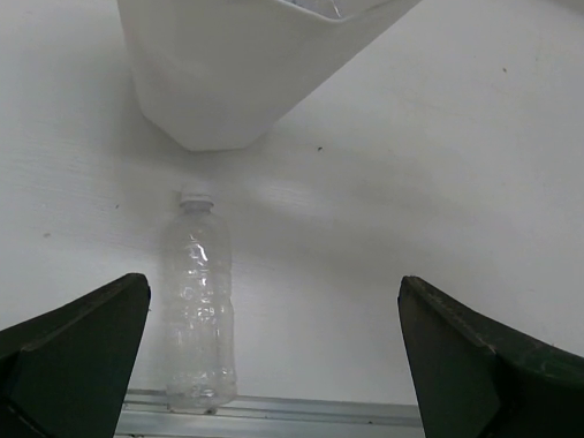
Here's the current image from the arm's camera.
Input: What is the distance that the fingertips are from the bottle?
a) 16 cm b) 32 cm
Output: b)
Input: how far in front of the tool tip is the bin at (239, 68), along the approach
a) 4 cm b) 2 cm c) 9 cm d) 18 cm
Output: d)
Input: Align with the bin: left or right?
a) right b) left
Output: b)
